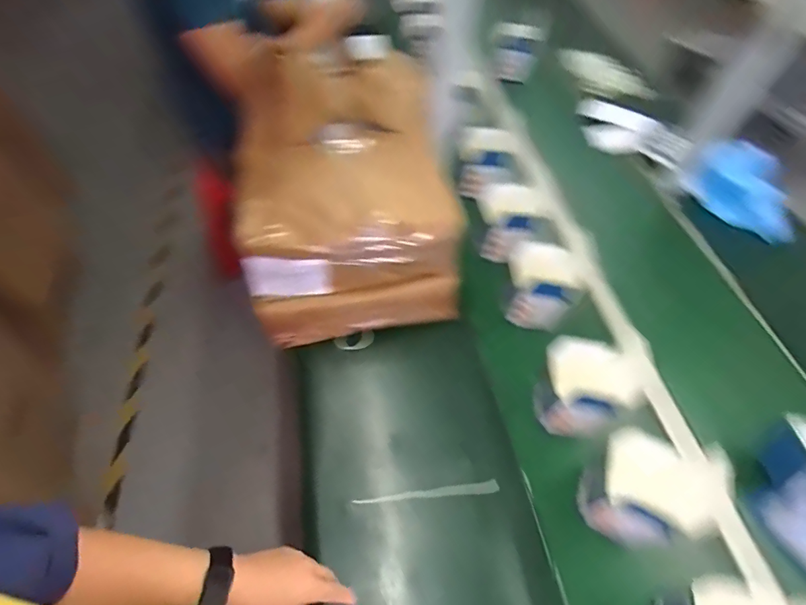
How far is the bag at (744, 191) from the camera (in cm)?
89.4
